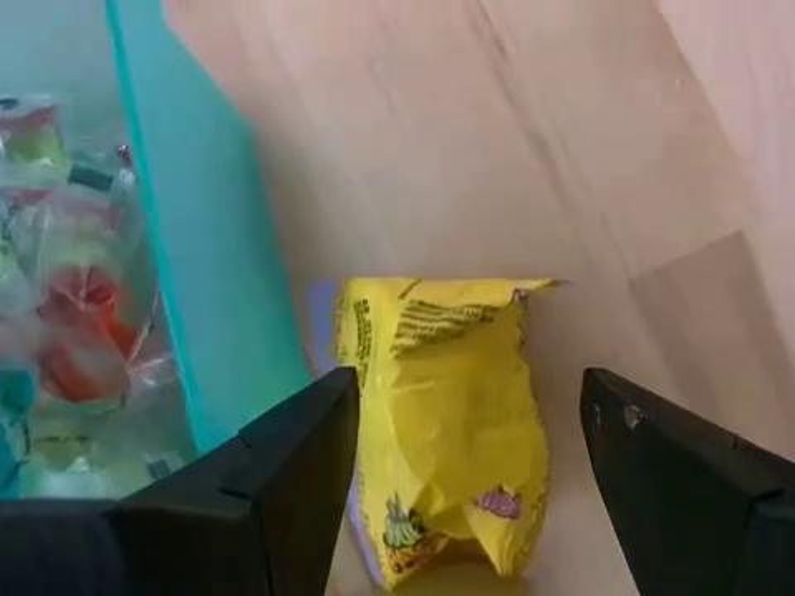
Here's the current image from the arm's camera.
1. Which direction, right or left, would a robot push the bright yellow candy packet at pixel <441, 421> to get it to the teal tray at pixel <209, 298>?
Left
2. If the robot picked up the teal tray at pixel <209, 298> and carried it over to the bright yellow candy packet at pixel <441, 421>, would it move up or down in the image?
Down
